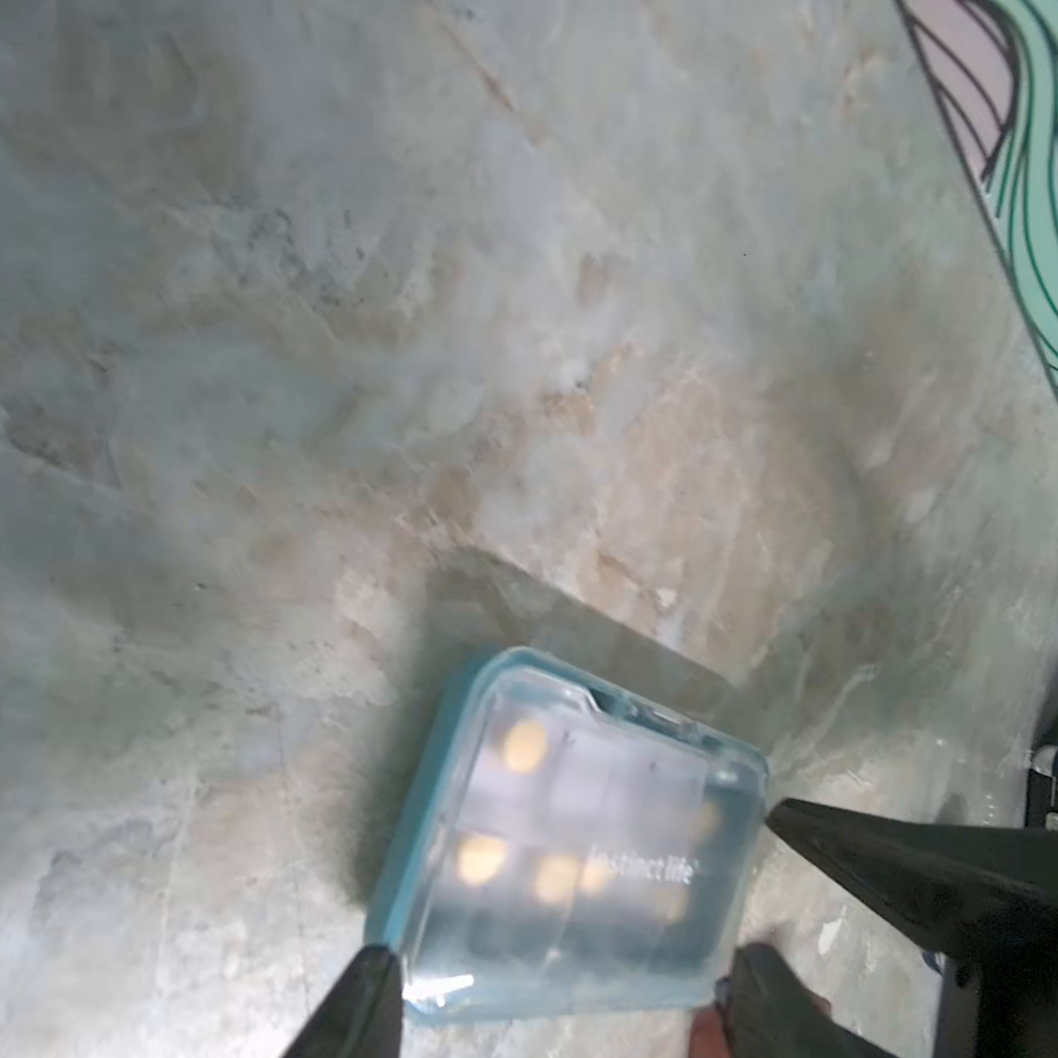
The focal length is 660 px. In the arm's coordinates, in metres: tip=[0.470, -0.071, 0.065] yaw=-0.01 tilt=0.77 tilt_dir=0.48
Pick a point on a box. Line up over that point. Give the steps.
Box: at (573, 841)
Going straight down, the gripper lands at: (400, 826)
Error right in the image ≈ 0.043 m
Error up in the image ≈ -0.017 m
Image right, in the arm's axes = (cos(yaw), sin(yaw)) = (cos(-0.01), sin(-0.01)) = (1.000, -0.010)
Image up, in the arm's axes = (-sin(yaw), cos(yaw)) = (0.010, 1.000)
Move = error right · image right + error up · image up = 0.043 · (1.000, -0.010) + (-0.017) · (0.010, 1.000) = (0.043, -0.017) m
Goal = tip + move = (0.470, -0.071) + (0.043, -0.017) = (0.513, -0.088) m
Distance to move = √(0.043² + (-0.017)²) = 0.046 m
Lined up before moving (within 0.02 m)? 0.046 ≥ 0.02, so no
